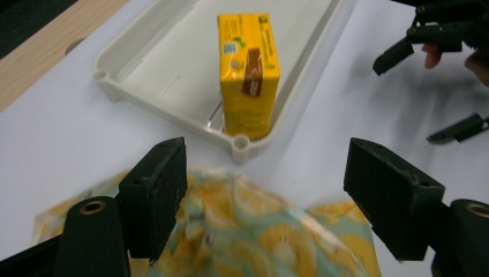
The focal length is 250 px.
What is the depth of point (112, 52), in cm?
28.0
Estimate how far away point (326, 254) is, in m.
0.158
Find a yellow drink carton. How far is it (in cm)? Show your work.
Pixel: (248, 59)
Edges: (221, 77), (279, 75)
Size in the image = sqrt((279 - 221)^2 + (77 - 75)^2) = 58 px
Real size ≈ 4.2 cm
Depth = focal length * real size / size in the image = 250 * 4.2 / 58 = 18.1 cm
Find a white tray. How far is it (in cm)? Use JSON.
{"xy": [157, 66], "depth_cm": 31.3}
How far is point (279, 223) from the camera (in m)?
0.173
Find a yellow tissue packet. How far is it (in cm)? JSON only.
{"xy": [245, 233], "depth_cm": 16.0}
